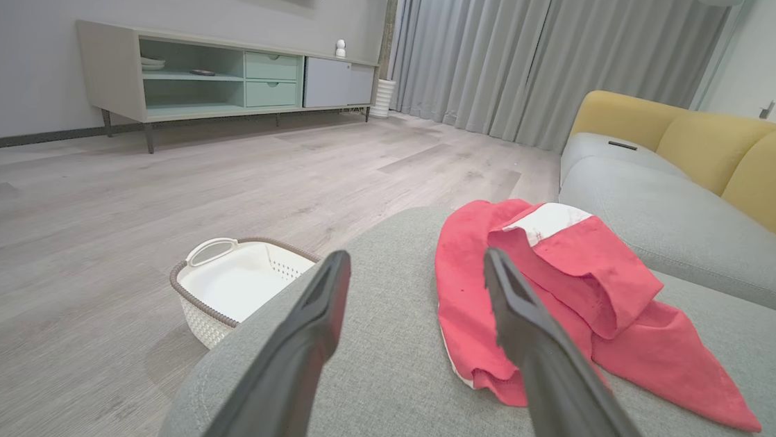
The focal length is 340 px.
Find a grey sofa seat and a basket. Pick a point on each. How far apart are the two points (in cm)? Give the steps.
Grey sofa seat: at (400, 414), depth: about 23.4 cm
Basket: at (234, 273), depth: about 77.0 cm
Difference across the image: about 40.4 cm
Depth difference = 77.0 - 23.4 = 53.6 cm
Distance = sqrt(difference across the image^2 + depth difference^2) = sqrt(40.4^2 + 53.6^2) = 67.1 cm
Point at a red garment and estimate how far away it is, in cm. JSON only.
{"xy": [595, 285], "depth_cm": 28.1}
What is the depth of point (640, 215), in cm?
81.5
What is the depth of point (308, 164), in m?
1.795
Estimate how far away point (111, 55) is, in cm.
134.2
